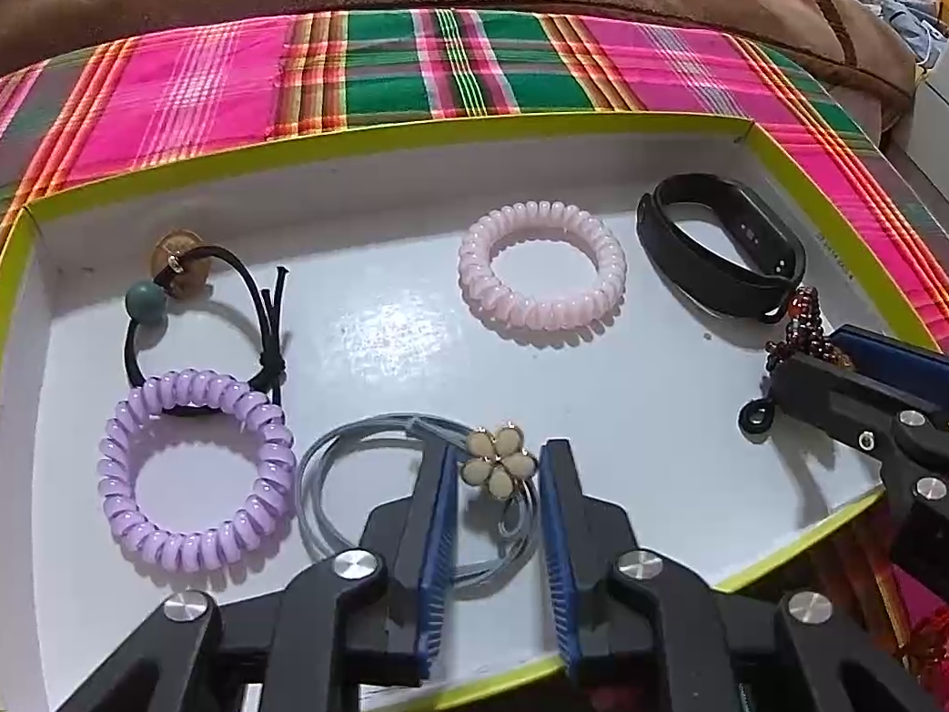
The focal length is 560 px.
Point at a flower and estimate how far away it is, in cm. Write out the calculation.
Location: (497, 462)
Edges: (485, 486), (515, 425)
Size in pixels = sqrt((515 - 485)^2 + (486 - 425)^2) = 68 px
True size ≈ 1.6 cm
Distance from the camera = focal length * true size / size in pixels = 560 * 1.6 / 68 = 13.2 cm
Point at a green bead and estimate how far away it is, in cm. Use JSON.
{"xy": [143, 301], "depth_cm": 14.0}
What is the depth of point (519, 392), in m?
0.153
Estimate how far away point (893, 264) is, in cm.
22.3
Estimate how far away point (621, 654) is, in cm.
6.1
